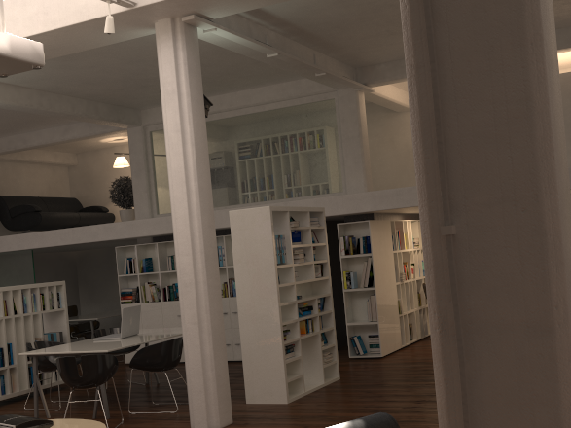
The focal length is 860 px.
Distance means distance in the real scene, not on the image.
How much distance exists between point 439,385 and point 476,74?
3.16 ft

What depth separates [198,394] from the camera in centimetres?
1025

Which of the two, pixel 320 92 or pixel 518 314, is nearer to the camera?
pixel 518 314

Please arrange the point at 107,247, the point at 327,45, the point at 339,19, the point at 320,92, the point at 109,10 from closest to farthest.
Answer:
1. the point at 109,10
2. the point at 339,19
3. the point at 327,45
4. the point at 320,92
5. the point at 107,247

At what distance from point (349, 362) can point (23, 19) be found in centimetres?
830

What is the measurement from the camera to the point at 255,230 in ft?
39.0

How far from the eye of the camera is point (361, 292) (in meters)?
16.1

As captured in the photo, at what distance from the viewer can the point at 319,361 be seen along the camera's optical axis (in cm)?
1297

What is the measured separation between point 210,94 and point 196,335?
801cm

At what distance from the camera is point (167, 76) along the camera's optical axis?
34.3 feet

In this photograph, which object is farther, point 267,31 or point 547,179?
point 267,31

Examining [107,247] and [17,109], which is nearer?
[17,109]

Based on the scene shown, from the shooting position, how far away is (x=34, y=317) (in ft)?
47.4

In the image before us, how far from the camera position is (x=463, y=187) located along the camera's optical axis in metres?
2.69

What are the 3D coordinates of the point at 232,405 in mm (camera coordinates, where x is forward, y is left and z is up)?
(11887, 729, -2660)

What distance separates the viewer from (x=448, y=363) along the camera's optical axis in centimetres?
271

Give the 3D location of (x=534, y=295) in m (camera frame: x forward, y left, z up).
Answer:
(2.61, -0.73, -0.24)

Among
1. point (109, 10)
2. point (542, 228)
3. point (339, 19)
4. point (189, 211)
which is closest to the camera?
point (542, 228)

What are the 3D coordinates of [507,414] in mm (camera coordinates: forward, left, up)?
(2634, -663, -604)

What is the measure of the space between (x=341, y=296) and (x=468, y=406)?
15422 millimetres

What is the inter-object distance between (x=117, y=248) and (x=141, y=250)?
1.78 feet

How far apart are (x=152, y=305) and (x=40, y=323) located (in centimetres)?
342

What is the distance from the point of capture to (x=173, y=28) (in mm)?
10459
